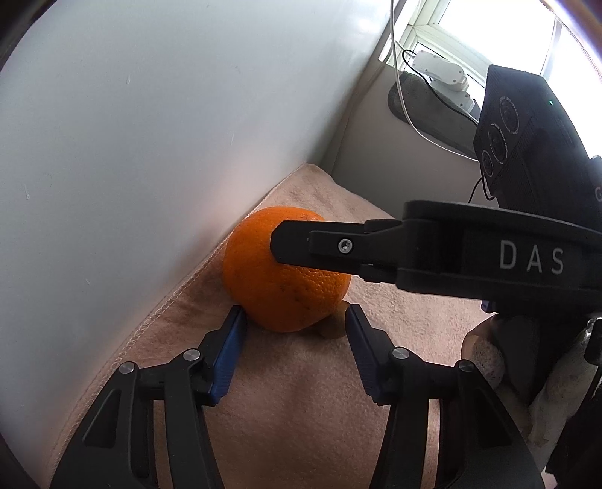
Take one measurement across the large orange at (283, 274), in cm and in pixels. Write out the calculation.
Actual size ≈ 6.7 cm
Edges: (255, 212), (308, 326)
Size in pixels = √((308 − 255)² + (326 − 212)²) = 126 px
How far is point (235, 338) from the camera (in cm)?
9.6
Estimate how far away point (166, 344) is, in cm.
9.8
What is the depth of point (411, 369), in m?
0.064
